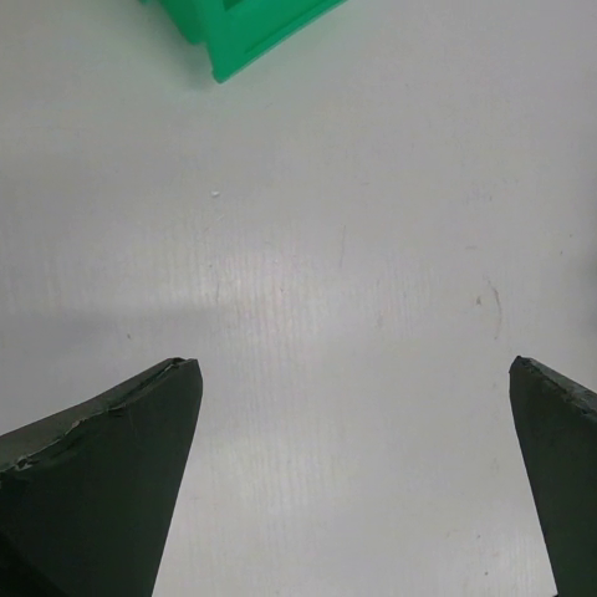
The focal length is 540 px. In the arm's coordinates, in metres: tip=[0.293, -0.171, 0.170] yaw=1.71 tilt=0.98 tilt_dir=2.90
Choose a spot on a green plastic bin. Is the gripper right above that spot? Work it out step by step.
Green plastic bin: pixel (239, 25)
Where the gripper would land: (218, 338)
Error right in the picture: about -0.003 m
Error up in the picture: about 0.141 m
Picture right, in the arm's axes = (cos(yaw), sin(yaw)) = (cos(1.71), sin(1.71)) = (-0.139, 0.990)
Picture up, in the arm's axes = (-sin(yaw), cos(yaw)) = (-0.990, -0.139)
Move = error right * picture right + error up * picture up = -0.003 * (-0.139, 0.990) + 0.141 * (-0.990, -0.139) = (-0.139, -0.023) m
New position = tip + move = (0.293, -0.171) + (-0.139, -0.023) = (0.154, -0.194) m
Distance to move = sqrt((-0.139)^2 + (-0.023)^2) = 0.141 m
Lined up (within 0.02 m)? 0.141 >= 0.02, so no
